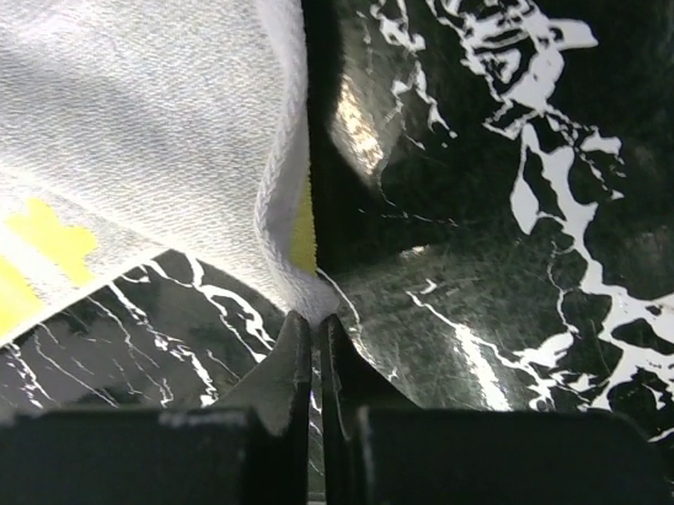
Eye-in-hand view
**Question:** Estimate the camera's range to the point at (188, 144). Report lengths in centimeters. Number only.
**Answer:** 14.7

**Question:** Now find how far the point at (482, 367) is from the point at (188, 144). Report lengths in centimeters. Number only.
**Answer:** 12.2

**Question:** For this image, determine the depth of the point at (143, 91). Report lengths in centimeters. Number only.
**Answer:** 14.2

